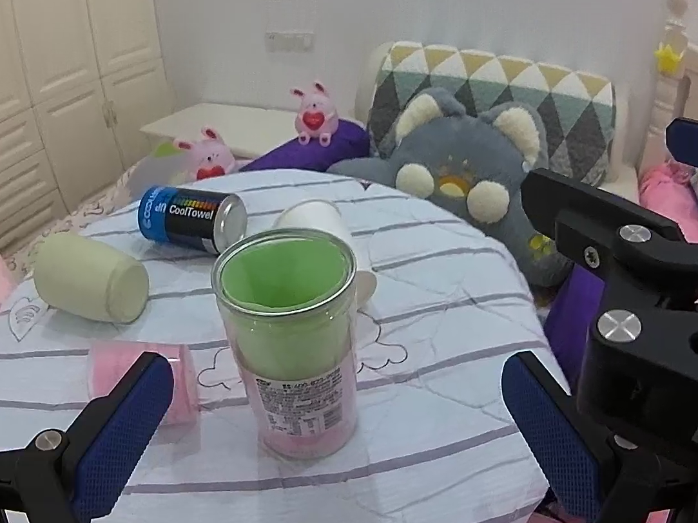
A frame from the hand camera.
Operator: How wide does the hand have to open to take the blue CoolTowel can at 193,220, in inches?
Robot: 2.4 in
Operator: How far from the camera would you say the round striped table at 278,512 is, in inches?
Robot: 7.5 in
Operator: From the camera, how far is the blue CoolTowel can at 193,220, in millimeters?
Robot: 376 mm
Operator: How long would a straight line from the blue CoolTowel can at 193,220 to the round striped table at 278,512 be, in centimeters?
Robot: 27.8 cm
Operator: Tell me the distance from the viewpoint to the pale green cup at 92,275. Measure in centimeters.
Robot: 29.7 cm
